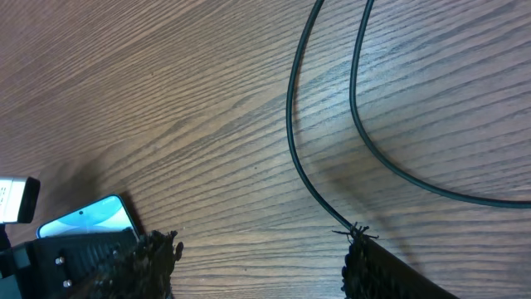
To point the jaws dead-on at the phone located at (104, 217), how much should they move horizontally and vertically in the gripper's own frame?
left: 17.9 cm, down: 12.3 cm
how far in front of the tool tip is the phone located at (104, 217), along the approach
16.7 cm
